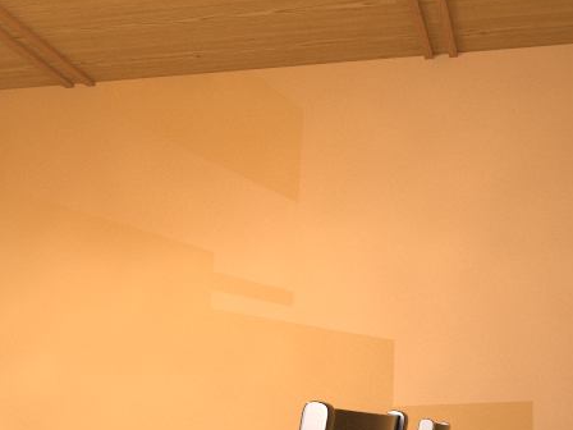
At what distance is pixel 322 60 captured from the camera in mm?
6092

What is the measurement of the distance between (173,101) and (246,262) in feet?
3.25

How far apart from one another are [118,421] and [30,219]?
124 cm

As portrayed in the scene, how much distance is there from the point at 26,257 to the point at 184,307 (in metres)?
0.96

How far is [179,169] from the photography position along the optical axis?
6203 millimetres

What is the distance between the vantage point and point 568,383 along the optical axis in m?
5.54

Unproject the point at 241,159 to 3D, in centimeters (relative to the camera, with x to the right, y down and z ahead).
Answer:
(-24, -29, 614)

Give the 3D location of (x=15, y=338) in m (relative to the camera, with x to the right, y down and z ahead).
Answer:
(-1.49, 0.68, 6.23)

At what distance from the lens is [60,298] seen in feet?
20.4

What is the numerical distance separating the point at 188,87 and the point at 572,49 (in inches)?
80.1

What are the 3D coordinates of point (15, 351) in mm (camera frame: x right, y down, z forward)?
(-1486, 748, 6211)

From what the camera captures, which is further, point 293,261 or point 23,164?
point 23,164

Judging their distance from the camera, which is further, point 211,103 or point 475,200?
point 211,103

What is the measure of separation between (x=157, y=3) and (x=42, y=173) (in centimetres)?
150

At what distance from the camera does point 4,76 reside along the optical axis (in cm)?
630

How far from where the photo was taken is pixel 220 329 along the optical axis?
5982 mm

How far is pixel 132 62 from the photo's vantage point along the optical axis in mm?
6090

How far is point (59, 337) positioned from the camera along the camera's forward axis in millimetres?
6174

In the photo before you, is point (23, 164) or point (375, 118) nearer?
point (375, 118)

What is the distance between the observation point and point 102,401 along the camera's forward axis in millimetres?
6046

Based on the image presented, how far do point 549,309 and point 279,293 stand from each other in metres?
1.39
